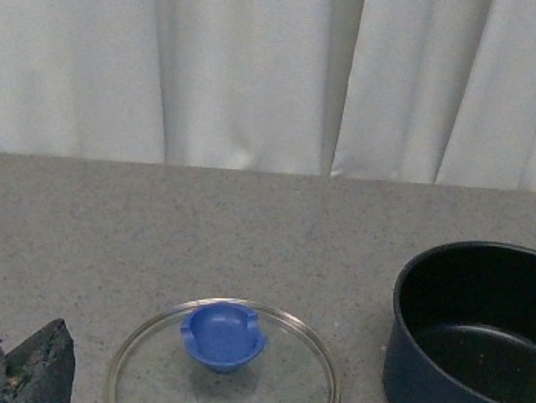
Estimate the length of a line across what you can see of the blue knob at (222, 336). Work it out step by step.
Real size ≈ 5.3 cm
Edge pixels: (186, 349), (257, 324)
Apparent size = √((257 - 186)² + (349 - 324)²) = 75 px
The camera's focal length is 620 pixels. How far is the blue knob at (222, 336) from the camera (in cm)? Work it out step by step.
Depth = focal length × real size / apparent size = 620 × 5.3 / 75 = 43.8 cm
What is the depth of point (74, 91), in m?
0.687
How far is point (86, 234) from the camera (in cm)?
60.4
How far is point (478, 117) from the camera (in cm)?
67.4
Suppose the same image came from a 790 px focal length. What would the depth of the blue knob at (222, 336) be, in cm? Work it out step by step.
Depth = focal length × real size / apparent size = 790 × 5.3 / 75 = 55.8 cm
